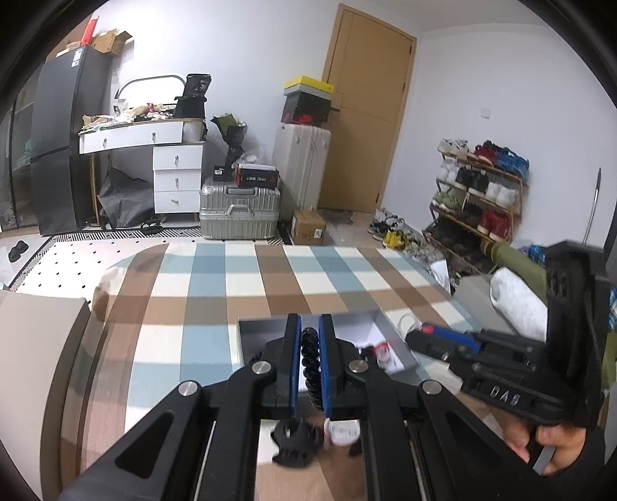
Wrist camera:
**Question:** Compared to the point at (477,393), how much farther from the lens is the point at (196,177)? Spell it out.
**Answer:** One hundred twenty-five centimetres.

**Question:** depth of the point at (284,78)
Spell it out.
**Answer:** One hundred forty-seven centimetres.

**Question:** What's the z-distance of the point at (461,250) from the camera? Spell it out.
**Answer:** One hundred thirty-six centimetres.

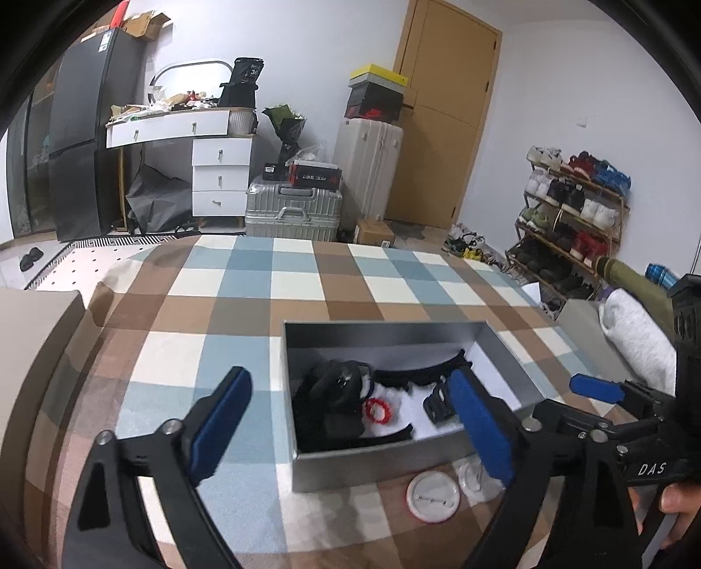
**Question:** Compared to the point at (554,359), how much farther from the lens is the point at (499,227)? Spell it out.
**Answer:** One hundred fifty-two centimetres.

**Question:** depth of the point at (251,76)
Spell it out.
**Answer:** One hundred centimetres.

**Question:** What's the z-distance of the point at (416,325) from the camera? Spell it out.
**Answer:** Twenty-one centimetres.

